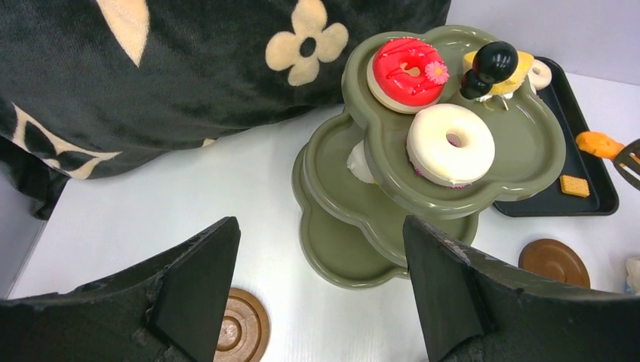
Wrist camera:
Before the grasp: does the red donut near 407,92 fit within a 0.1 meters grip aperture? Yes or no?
yes

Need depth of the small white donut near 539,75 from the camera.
0.635 meters

